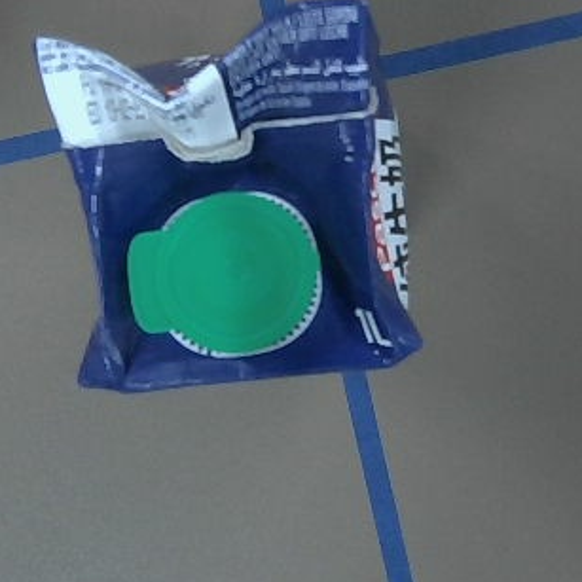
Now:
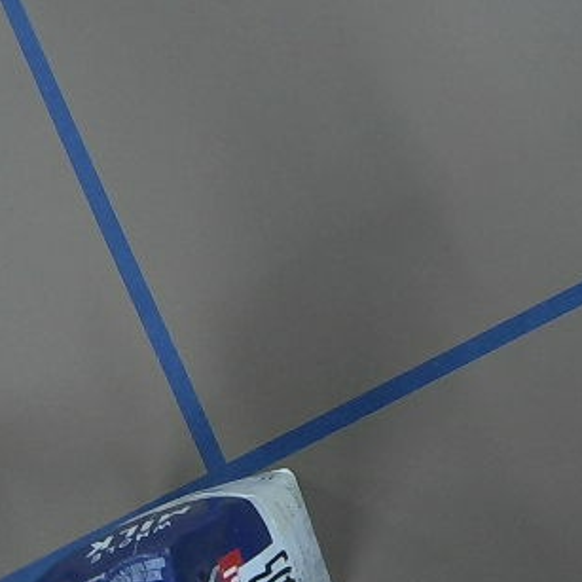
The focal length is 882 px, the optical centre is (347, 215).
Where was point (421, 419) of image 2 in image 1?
[534, 81]
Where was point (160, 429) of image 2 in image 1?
[229, 15]
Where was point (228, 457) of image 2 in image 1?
hidden
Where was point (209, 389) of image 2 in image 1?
out of view
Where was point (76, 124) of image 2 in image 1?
out of view
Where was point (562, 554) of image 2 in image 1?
out of view
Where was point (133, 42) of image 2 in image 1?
out of view
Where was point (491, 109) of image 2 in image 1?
out of view
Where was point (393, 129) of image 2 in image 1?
out of view
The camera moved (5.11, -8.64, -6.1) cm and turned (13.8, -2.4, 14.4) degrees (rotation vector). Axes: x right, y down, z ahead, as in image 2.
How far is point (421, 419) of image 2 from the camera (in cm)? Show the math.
In image 1: (534, 81)
Lens distortion: small
With the camera's turn undone = (534, 81) rotated by (-13.8, 2.4, -14.4) degrees = (557, 245)
Parallax in y = 245 − 419 = -174 px
Pixels from centre = 245 − 215 = 30 px
Depth = (focal length × move down − pixels from centre × move ahead) / parallax = (882 × (-8.64) − 30 × (-6.1)) / (-174) = (-7620.48 − (-183)) / (-174) = -7437.48 / (-174) = 42.7 cm
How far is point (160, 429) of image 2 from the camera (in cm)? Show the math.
In image 1: (229, 15)
Lens distortion: small
With the camera's turn undone = (229, 15) rotated by (-13.8, 2.4, -14.4) degrees = (250, 259)
Parallax in y = 259 − 429 = -170 px
Pixels from centre = 259 − 215 = 44 px
Depth = (focal length × move down − pixels from centre × move ahead) / parallax = (882 × (-8.64) − 44 × (-6.1)) / (-170) = (-7620.48 − (-268.4)) / (-170) = -7352.08 / (-170) = 43.2 cm
